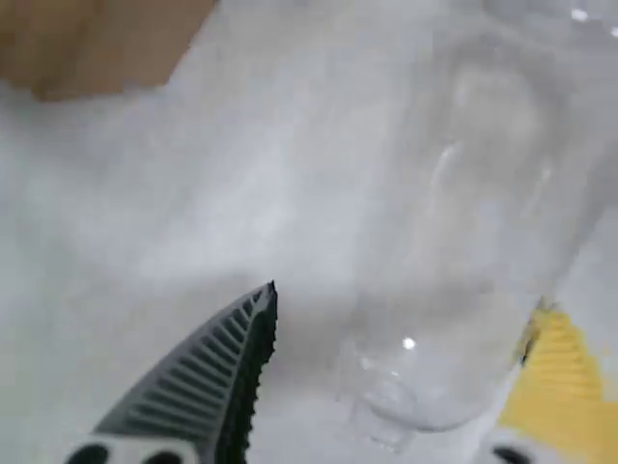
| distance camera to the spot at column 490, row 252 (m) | 0.134 |
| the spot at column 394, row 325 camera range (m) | 0.143 |
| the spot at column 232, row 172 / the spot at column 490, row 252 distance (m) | 0.082 |
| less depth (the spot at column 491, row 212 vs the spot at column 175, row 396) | spot at column 175, row 396 |
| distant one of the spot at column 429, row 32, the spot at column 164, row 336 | spot at column 164, row 336 |
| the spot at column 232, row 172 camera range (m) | 0.130 |
